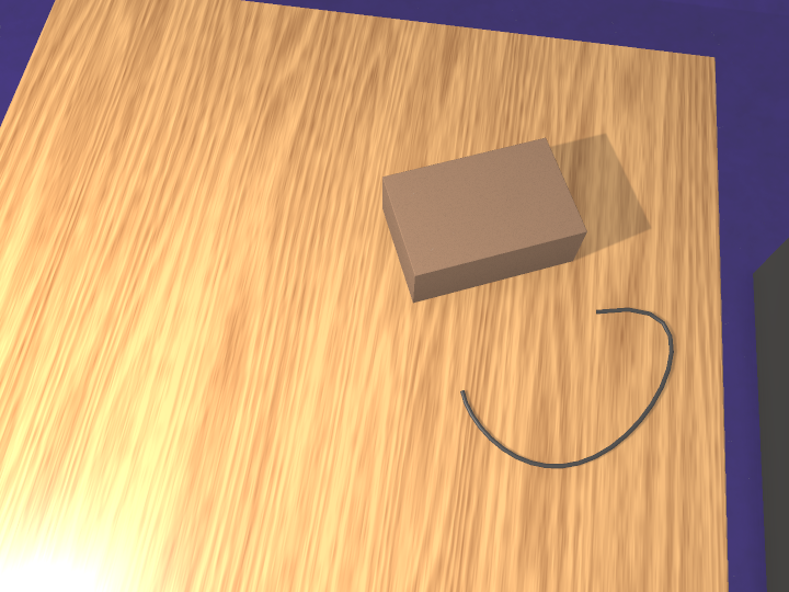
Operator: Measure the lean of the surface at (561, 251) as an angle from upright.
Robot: 0 degrees
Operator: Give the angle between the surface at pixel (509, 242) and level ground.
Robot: 0 degrees
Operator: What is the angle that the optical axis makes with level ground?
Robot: 66 degrees
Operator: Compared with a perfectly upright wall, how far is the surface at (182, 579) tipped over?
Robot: 90 degrees
